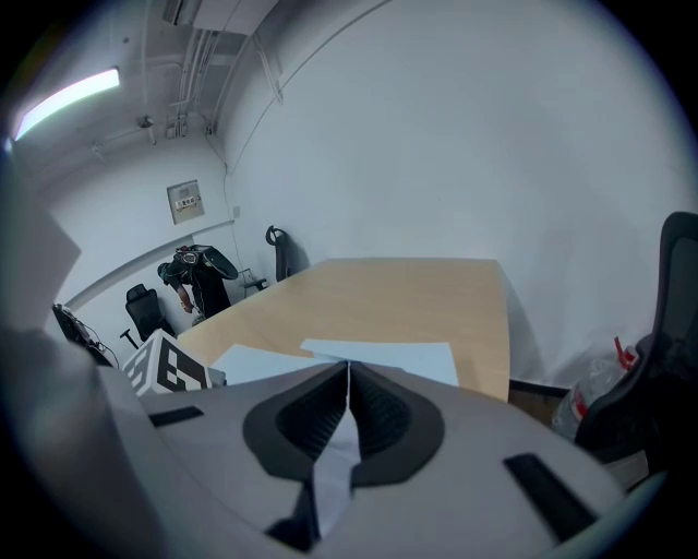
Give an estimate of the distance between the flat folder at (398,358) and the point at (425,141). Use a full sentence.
Taking depth into account, the flat folder at (398,358) and the point at (425,141) are 79.0 cm apart.
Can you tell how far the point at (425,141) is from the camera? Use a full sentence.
Judging by eye, the point at (425,141) is 53.2 cm from the camera.
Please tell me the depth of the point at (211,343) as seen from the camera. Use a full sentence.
The distance from the camera to the point at (211,343) is 45.5 cm.
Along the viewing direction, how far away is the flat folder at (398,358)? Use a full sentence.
Seen from the camera, the flat folder at (398,358) lies at a depth of 22.3 cm.
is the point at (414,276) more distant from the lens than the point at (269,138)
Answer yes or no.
no
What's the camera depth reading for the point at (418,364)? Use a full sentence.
In camera coordinates, the point at (418,364) has a depth of 20.3 cm.
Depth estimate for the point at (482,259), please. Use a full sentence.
The estimated depth of the point at (482,259) from the camera is 59.1 cm.
